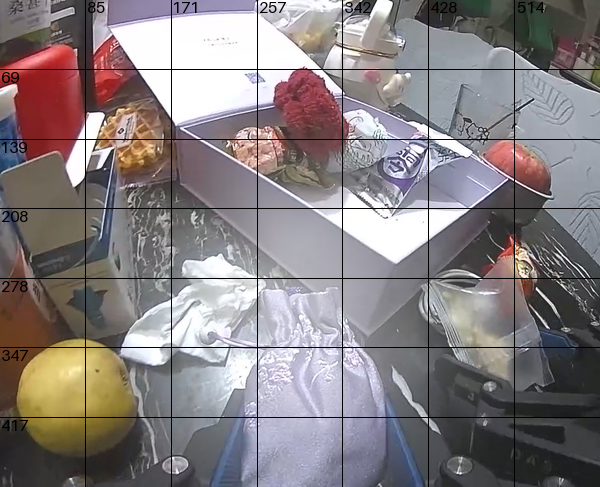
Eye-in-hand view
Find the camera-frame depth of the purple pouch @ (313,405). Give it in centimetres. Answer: 9 centimetres
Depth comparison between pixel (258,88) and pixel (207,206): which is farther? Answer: pixel (258,88)
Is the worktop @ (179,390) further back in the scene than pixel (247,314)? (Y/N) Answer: N
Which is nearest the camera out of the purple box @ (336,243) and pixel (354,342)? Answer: pixel (354,342)
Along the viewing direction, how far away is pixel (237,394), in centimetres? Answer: 10 centimetres
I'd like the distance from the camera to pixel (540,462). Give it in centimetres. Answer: 9 centimetres
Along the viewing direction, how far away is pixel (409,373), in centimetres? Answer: 19 centimetres
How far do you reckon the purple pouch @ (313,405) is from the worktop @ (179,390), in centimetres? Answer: 10 centimetres
